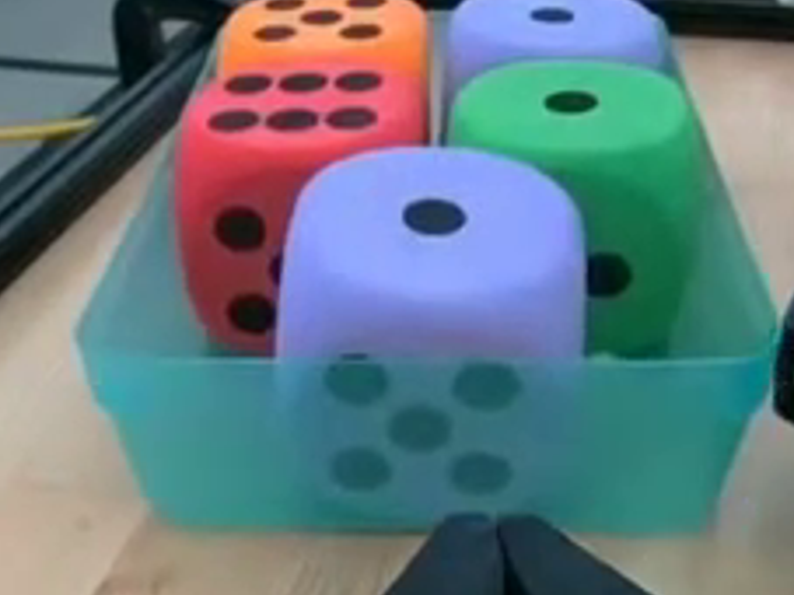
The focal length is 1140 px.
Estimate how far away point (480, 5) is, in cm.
43.7
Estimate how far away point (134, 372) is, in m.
0.288
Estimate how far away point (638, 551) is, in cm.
31.3
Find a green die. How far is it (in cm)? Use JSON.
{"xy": [582, 117], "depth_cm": 35.2}
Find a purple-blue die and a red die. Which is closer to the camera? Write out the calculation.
Purple-blue die: at (435, 250), depth ≈ 28.5 cm
Red die: at (281, 120), depth ≈ 35.8 cm
Comparison: 28.5 < 35.8
Closer: purple-blue die
